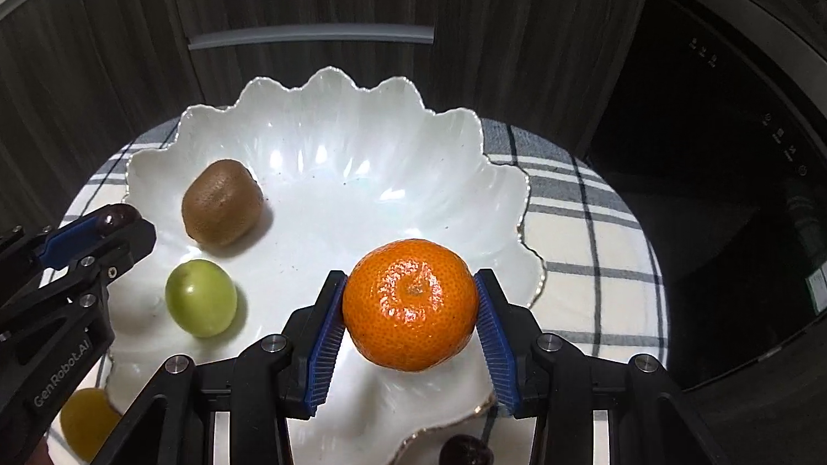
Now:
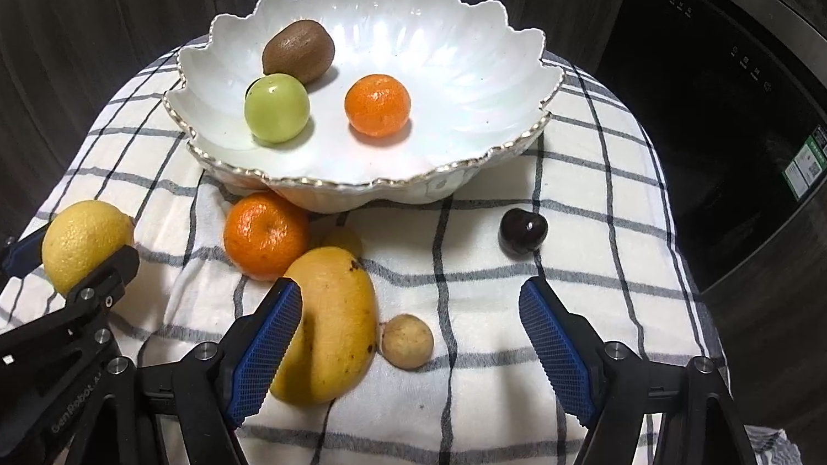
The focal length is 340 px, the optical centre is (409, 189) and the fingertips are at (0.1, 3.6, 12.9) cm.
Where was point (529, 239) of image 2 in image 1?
out of view
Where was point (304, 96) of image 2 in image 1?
[226, 284]
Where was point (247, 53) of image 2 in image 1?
[171, 200]
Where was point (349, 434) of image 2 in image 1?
out of view
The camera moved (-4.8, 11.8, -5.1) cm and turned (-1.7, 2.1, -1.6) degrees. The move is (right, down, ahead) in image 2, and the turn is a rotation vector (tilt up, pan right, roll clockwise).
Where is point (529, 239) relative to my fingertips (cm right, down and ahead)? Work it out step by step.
Same point in image 1: out of view, so can't triangulate
Depth by eye ≈ 18.4 cm
Right of the camera ≈ 6.8 cm
Down from the camera ≈ 2.8 cm
Offset = (right, down, depth) − fingertips = (6.8, 2.8, 18.4) − (0.1, 3.6, 12.9) = (6.7, -0.8, 5.5) cm
Between the fingers? no
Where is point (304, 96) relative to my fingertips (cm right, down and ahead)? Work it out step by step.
Same point in image 1: (226, 284)
Lens distortion: too large to triangulate
Depth by eye ≈ 22.2 cm
Right of the camera ≈ -7.3 cm
Down from the camera ≈ -6.5 cm
Offset = (right, down, depth) − fingertips = (-7.3, -6.5, 22.2) − (0.1, 3.6, 12.9) = (-7.4, -10.1, 9.3) cm
Between the fingers? no
